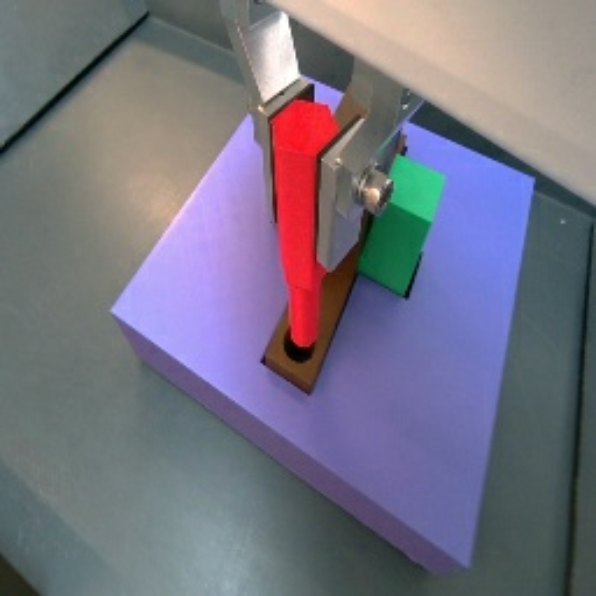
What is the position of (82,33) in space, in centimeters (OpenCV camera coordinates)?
(-23.9, -22.7, 41.2)

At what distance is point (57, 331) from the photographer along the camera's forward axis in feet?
0.93

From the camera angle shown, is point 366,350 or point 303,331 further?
point 366,350

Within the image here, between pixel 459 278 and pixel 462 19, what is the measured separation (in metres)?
0.20

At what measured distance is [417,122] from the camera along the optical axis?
376 millimetres

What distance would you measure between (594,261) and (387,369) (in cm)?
23.3

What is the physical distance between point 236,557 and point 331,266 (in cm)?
15.9

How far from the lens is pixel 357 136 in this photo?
10.8 centimetres

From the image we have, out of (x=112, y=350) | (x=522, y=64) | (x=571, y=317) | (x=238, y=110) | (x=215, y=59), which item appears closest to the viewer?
(x=522, y=64)

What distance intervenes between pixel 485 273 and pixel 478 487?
0.359ft

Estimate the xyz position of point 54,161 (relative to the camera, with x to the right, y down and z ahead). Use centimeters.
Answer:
(-23.5, -10.1, 35.7)

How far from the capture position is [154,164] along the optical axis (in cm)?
35.8

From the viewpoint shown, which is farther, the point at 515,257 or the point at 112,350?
the point at 112,350

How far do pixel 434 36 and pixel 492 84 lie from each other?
1.2 cm

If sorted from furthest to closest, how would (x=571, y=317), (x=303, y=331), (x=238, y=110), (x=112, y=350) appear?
1. (x=238, y=110)
2. (x=571, y=317)
3. (x=112, y=350)
4. (x=303, y=331)

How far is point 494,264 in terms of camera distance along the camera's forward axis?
25.0 cm

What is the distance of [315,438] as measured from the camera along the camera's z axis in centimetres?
20.0

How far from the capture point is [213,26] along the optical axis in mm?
427

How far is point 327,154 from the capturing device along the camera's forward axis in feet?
0.38

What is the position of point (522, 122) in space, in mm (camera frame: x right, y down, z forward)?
(40, -23, 62)

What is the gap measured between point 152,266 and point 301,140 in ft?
0.52

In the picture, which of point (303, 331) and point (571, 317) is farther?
point (571, 317)

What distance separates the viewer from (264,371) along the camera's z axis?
0.21 m
